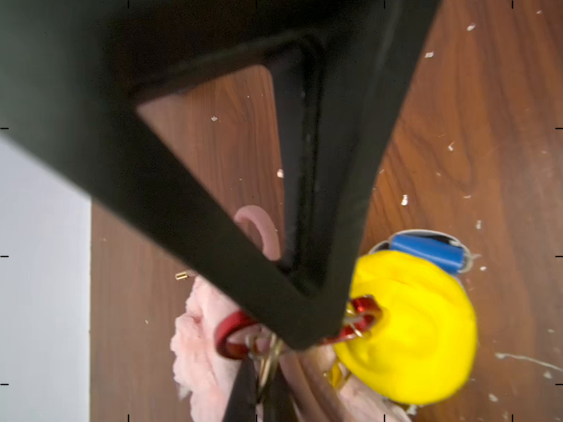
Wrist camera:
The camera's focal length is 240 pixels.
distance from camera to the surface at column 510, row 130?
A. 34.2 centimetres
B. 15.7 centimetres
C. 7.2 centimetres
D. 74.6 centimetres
B
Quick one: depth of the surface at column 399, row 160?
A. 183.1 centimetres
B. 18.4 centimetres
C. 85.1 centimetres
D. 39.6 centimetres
B
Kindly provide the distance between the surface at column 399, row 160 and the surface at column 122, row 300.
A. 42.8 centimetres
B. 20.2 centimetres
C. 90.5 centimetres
A
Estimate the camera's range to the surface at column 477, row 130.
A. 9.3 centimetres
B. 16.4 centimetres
B
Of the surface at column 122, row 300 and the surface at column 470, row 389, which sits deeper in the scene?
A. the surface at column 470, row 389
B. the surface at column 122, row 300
B
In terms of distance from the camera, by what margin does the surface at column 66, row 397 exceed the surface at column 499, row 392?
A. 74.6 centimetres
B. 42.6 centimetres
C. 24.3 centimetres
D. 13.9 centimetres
C
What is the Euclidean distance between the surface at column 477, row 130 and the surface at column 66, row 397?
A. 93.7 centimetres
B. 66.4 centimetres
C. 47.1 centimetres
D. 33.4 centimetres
B
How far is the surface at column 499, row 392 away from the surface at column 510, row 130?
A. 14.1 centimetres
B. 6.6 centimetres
A
